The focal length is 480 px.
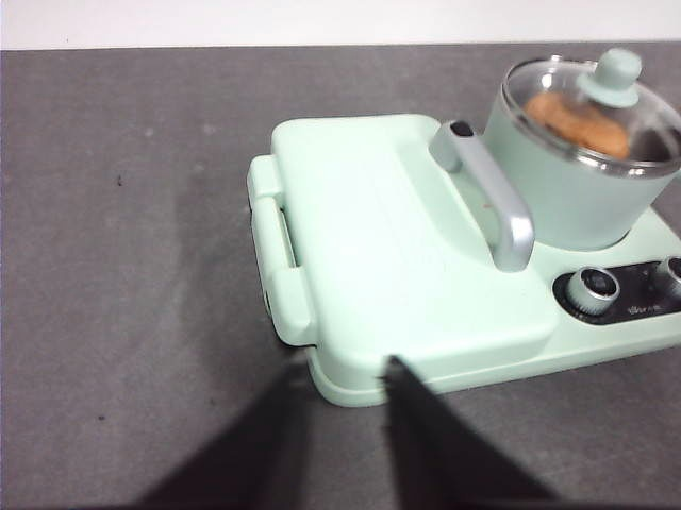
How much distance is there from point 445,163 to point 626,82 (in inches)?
5.69

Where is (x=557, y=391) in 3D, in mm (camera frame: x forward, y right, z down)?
(386, 165, 108)

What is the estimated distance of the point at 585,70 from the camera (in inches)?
16.89

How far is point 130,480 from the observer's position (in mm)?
307

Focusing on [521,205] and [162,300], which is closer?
[521,205]

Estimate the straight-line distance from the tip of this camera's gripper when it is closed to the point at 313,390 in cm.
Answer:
25.1

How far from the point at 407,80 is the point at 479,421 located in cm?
49.4

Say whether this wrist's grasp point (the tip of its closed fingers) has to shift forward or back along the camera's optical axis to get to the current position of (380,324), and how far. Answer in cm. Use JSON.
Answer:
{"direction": "forward", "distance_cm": 17.7}

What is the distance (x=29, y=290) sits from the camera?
1.270 feet

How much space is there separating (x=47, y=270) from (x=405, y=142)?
1.058ft

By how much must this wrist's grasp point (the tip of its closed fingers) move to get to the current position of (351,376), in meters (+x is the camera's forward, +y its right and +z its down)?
(0.170, 0.001, 0.044)

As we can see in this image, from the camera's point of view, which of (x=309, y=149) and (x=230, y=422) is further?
(x=309, y=149)

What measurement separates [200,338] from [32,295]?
13.9 centimetres

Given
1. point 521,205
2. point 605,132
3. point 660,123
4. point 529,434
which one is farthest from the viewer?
point 660,123

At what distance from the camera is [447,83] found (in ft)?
2.269

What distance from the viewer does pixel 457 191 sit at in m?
0.390

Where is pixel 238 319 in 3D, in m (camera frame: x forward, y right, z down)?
(0.394, -0.089, 0.052)

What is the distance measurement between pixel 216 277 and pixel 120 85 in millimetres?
328

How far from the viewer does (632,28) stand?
870mm

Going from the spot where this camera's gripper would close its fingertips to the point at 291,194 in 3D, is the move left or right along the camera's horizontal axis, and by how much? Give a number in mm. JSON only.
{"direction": "left", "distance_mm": 46}

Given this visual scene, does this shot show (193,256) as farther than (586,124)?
Yes

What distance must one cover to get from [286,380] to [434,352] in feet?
0.648

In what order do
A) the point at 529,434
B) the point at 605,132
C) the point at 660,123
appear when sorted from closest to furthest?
the point at 529,434
the point at 605,132
the point at 660,123

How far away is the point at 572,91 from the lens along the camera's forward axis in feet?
1.326

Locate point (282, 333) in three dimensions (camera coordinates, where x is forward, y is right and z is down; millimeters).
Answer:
(313, -43, 50)

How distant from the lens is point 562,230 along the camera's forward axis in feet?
1.313

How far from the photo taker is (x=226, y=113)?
1.912 feet
